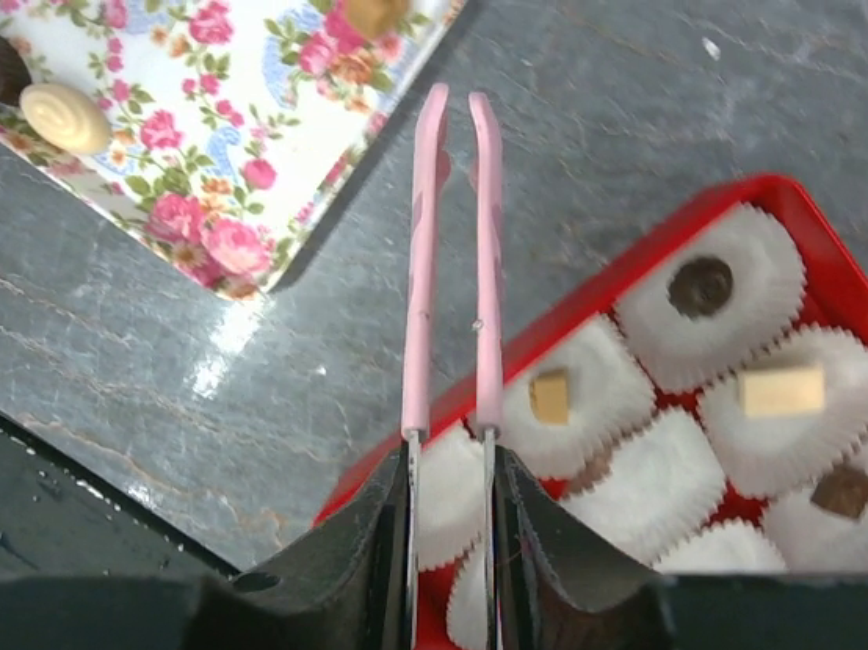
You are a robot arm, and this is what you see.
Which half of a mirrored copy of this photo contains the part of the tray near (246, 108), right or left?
right

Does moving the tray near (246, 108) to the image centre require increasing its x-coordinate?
yes

